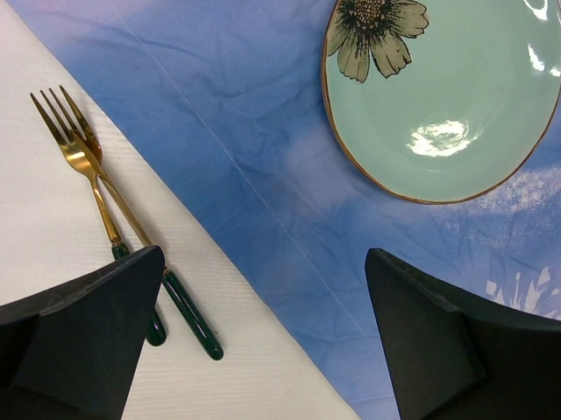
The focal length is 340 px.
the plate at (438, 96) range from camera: 26.7 centimetres.
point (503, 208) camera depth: 29.7 centimetres.
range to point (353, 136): 25.5 centimetres.
